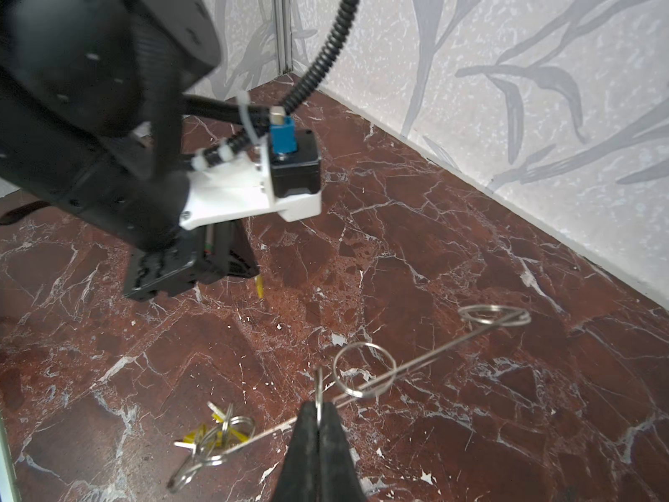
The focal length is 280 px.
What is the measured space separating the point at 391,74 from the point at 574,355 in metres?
0.533

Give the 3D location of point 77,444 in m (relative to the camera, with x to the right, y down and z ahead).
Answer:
(-0.272, 0.192, 0.277)

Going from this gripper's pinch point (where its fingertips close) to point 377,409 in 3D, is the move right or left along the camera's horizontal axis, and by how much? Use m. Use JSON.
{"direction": "right", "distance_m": 0.055}

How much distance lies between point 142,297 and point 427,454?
31.2cm

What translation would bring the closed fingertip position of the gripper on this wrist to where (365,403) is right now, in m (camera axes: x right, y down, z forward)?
(0.042, 0.112, 0.232)

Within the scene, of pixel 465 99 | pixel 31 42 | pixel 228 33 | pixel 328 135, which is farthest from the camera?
pixel 228 33

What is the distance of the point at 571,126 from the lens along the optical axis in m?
0.433

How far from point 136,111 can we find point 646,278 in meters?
0.660

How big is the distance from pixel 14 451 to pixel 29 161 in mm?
342

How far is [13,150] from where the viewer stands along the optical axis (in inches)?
4.38

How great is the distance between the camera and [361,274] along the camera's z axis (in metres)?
0.417

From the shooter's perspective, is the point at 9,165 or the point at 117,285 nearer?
the point at 9,165

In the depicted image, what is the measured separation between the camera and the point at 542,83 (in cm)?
43.1

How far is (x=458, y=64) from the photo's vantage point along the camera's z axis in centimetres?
49.1

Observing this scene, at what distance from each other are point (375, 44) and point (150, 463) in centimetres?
71.4

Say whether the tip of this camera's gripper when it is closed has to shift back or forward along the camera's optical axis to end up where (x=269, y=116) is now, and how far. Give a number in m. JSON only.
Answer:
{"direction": "forward", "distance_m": 0.062}

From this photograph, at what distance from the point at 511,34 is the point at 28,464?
76.8 cm

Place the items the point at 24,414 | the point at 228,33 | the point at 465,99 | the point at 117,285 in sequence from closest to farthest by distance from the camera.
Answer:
1. the point at 24,414
2. the point at 117,285
3. the point at 465,99
4. the point at 228,33

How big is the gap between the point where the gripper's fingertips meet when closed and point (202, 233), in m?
0.128

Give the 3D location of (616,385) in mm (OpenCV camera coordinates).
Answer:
(337, 150, 364)

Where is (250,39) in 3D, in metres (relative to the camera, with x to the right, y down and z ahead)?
(-0.205, -0.478, 0.673)

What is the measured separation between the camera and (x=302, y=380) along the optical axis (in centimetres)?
33.2

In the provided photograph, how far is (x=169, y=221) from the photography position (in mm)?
170

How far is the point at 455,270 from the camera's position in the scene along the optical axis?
0.433 meters

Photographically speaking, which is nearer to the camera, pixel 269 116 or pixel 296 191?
pixel 269 116

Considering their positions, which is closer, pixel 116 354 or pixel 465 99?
pixel 116 354

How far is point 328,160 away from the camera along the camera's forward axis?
548 mm
